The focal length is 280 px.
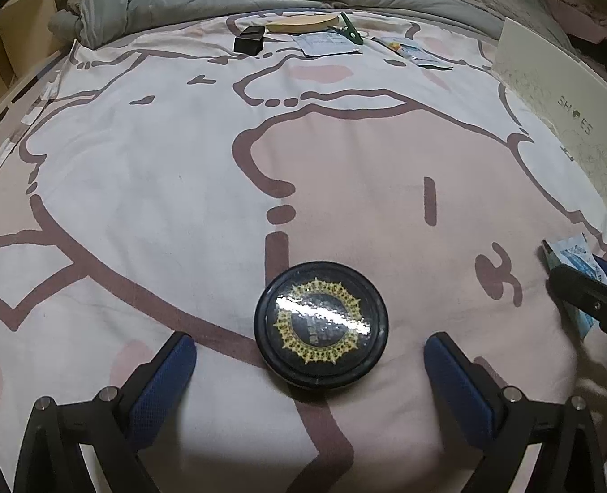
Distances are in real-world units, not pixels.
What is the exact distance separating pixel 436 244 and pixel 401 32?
1.242ft

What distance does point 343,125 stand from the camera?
17.2cm

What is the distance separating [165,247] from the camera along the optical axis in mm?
120

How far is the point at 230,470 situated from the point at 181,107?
9.47 inches

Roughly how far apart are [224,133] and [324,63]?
14.7cm

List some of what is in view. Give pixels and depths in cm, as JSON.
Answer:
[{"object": "bed", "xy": [355, 165], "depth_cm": 15.0}]

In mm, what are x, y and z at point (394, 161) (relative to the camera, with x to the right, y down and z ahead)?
(54, -51, 153)

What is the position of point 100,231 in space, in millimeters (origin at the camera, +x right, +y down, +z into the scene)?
(-113, -10, 122)

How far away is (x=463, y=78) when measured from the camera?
0.828 feet

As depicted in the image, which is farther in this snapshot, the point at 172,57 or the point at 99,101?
the point at 172,57

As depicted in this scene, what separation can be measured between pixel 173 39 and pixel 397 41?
301 millimetres

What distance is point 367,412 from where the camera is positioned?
3.34 inches

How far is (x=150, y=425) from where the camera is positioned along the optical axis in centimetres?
6.1

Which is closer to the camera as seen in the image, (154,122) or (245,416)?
(245,416)

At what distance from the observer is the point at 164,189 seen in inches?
5.51

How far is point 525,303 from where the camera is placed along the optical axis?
105 millimetres

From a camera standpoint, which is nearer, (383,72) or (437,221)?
(437,221)

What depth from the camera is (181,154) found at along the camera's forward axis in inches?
6.16
